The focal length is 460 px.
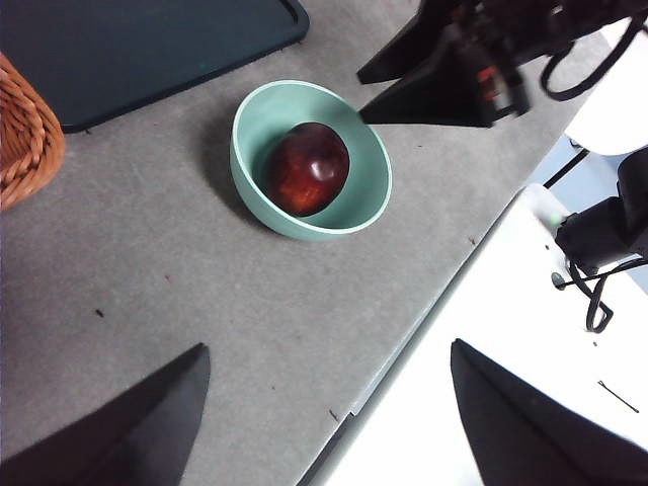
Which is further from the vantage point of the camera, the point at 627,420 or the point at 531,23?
the point at 627,420

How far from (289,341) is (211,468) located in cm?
8.8

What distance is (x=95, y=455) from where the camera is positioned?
74 mm

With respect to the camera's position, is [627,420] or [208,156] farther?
[627,420]

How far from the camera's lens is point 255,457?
274mm

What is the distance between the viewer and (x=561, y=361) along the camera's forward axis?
42.4 centimetres

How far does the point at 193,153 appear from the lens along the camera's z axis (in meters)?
0.335

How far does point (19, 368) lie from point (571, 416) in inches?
10.16

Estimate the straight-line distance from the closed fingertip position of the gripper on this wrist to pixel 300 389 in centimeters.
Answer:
19.3

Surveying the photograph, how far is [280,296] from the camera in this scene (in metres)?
0.323

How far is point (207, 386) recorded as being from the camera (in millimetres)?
121

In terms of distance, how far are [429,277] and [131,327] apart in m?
0.237

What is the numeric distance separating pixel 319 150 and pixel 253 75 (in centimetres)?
12.3

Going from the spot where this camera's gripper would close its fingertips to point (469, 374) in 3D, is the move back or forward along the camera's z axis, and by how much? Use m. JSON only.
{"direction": "back", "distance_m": 0.018}

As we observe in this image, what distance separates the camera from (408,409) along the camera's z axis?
332 mm

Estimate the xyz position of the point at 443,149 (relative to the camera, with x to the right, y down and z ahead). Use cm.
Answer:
(11.5, -9.7, 47.1)

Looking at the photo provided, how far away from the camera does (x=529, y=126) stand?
0.566 m

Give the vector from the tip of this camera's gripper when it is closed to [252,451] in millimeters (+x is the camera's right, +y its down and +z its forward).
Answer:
(-48, 94, 151)

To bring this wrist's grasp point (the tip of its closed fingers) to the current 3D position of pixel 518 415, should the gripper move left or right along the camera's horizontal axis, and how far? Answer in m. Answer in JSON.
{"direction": "right", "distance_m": 0.033}

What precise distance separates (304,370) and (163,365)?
0.090m

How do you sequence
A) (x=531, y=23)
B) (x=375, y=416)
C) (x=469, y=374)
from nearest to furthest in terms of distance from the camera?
(x=469, y=374), (x=531, y=23), (x=375, y=416)

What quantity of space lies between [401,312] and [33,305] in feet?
0.809

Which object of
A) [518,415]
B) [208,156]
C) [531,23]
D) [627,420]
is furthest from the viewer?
[627,420]

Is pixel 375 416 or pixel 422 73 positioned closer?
pixel 422 73

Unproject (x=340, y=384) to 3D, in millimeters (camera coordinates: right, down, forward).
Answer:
(6, 97, 317)

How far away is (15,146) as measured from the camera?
0.757 ft

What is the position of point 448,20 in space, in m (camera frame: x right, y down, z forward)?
(0.077, -0.148, 0.307)
